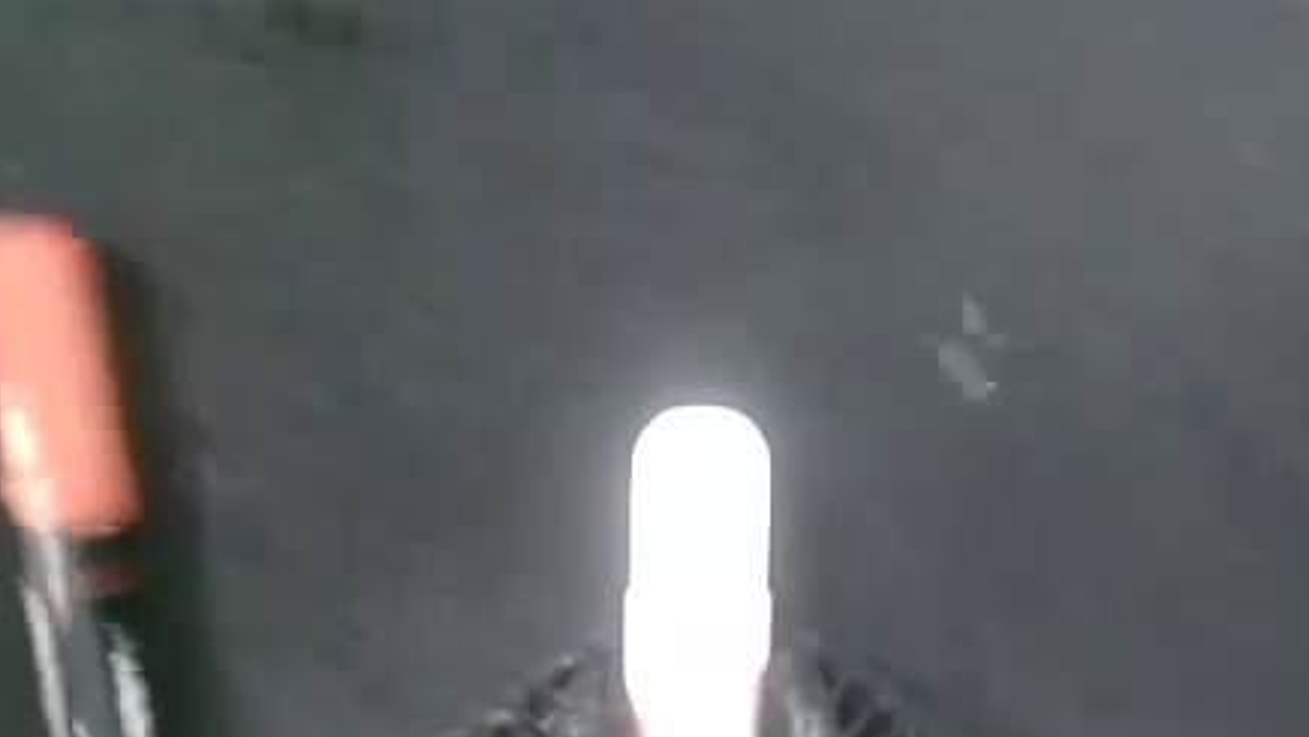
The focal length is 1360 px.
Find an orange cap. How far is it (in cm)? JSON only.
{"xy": [52, 407], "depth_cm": 11.5}
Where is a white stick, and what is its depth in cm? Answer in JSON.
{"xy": [699, 530], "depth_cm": 12.3}
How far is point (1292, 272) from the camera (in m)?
0.12
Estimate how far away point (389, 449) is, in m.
0.12
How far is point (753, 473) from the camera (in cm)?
12.4
